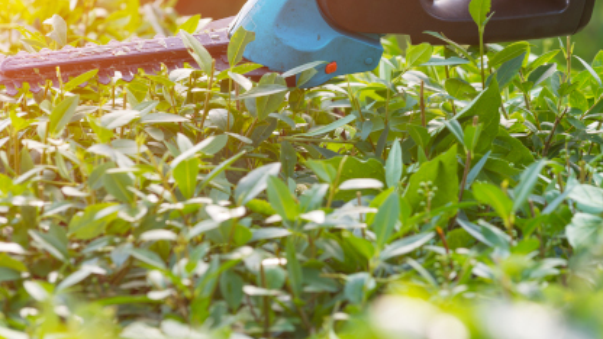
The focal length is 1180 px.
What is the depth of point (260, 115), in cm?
78.4
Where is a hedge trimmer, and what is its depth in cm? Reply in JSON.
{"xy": [348, 0], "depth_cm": 87.5}
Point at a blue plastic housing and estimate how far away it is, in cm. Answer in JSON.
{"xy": [302, 13], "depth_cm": 87.8}
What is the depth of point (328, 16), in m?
0.882
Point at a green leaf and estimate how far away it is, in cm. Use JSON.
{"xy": [435, 181], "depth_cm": 72.6}
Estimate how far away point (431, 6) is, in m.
0.909
